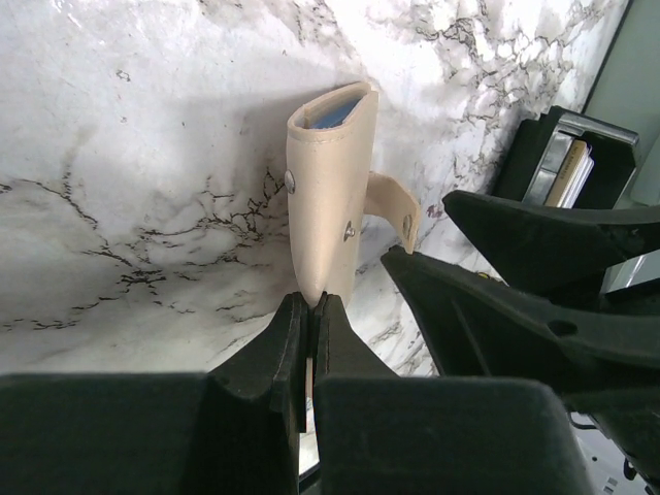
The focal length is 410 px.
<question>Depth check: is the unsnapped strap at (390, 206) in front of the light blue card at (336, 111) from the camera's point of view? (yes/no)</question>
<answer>no</answer>
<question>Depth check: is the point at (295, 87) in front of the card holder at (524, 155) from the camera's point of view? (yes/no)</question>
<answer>yes</answer>
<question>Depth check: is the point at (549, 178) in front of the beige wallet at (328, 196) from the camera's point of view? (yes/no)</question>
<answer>no</answer>
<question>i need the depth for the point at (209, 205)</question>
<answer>It's about 137 mm away.</answer>
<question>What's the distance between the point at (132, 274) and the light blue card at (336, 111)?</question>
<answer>Best guess: 89 mm.</answer>
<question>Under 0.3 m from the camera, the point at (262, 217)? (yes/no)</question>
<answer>yes</answer>
